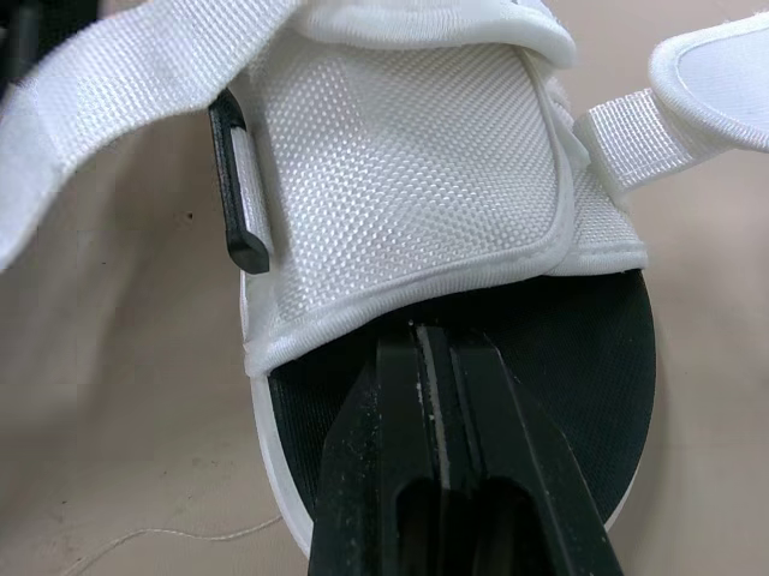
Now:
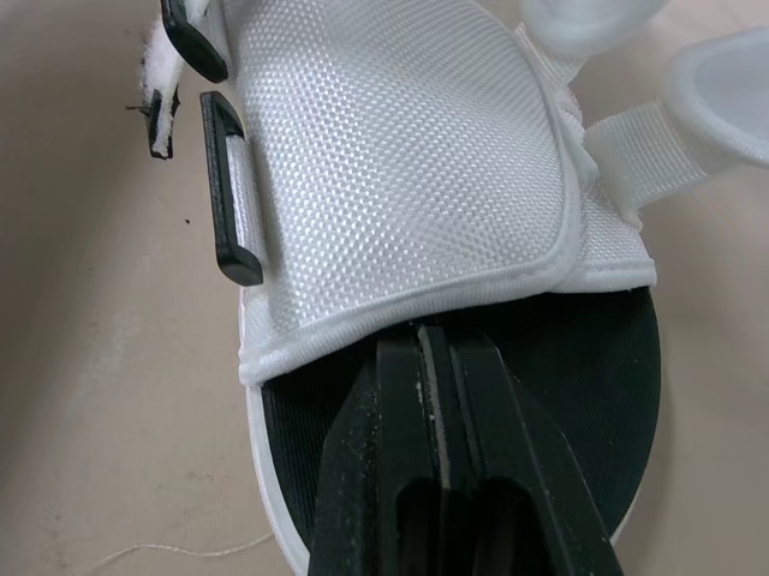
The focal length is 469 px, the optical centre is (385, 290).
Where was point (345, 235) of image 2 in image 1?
[349, 222]
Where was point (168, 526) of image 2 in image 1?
[174, 511]
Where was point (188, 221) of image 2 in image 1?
[190, 215]
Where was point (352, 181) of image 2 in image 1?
[355, 169]
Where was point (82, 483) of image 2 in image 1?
[87, 469]
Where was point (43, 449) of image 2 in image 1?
[49, 437]
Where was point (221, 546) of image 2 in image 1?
[226, 530]
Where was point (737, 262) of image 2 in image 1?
[731, 254]
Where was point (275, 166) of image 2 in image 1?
[279, 157]
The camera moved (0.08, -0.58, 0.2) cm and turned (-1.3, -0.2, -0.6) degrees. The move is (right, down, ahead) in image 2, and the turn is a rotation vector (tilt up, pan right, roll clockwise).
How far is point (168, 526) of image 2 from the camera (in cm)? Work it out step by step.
In image 1: (174, 511)
Lens distortion: small
Corrected for the turn = (174, 511) rotated by (1.3, 0.2, 0.6) degrees = (176, 496)
Shift in y = 496 - 526 = -30 px
Pixels from centre = 496 - 290 = 206 px
Depth = (focal length * move down - pixels from centre * move ahead) / shift = (469 * (-0.58) - 206 * 0.2) / (-30) = (-272.02 - 41.2) / (-30) = -313.22 / (-30) = 10.4 cm
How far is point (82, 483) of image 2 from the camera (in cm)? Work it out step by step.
In image 1: (87, 469)
Lens distortion: small
Corrected for the turn = (87, 469) rotated by (1.3, 0.2, 0.6) degrees = (90, 453)
Shift in y = 453 - 483 = -30 px
Pixels from centre = 453 - 290 = 163 px
Depth = (focal length * move down - pixels from centre * move ahead) / shift = (469 * (-0.58) - 163 * 0.2) / (-30) = (-272.02 - 32.6) / (-30) = -304.62 / (-30) = 10.2 cm
